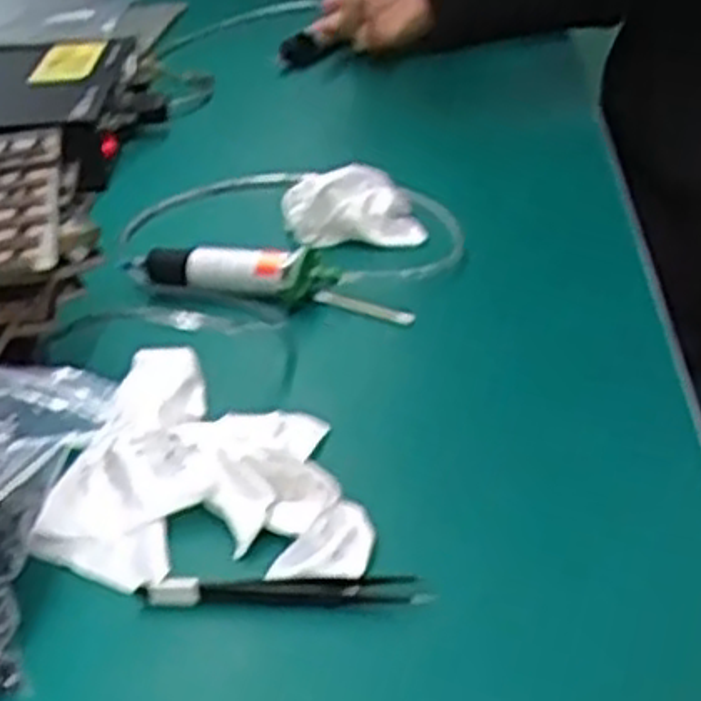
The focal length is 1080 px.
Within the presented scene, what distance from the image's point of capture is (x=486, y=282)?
69.3cm

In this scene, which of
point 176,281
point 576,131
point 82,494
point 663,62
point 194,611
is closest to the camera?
point 194,611

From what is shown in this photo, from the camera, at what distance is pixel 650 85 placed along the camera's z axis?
104.5cm

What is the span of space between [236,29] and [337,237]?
0.648 metres

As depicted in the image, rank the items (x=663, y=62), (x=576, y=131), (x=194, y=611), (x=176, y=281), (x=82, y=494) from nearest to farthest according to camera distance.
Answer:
(x=194, y=611) < (x=82, y=494) < (x=176, y=281) < (x=576, y=131) < (x=663, y=62)

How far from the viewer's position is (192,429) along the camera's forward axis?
0.532 metres

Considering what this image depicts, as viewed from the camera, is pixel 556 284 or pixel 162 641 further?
pixel 556 284

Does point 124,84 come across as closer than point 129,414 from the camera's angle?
No

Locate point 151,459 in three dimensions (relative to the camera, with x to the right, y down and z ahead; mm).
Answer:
(-98, 54, 530)

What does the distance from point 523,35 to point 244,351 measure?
556 millimetres

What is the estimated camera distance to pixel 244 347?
2.044 ft

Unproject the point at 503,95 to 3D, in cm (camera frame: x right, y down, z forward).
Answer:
(13.9, -23.1, 98.2)

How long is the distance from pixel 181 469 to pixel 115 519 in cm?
3.8

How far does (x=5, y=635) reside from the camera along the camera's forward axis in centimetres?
44.0

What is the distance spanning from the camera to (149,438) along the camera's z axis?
1.768ft

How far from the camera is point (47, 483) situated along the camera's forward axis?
18.44 inches

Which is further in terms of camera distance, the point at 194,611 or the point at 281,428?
the point at 281,428

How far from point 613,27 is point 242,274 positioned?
47.4 centimetres

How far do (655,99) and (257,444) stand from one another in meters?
0.720

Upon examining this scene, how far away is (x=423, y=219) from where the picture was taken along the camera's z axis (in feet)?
2.486

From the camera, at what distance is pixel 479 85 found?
3.385 feet

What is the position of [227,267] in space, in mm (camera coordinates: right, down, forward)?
(-77, -52, 676)

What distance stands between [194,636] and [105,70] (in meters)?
0.621
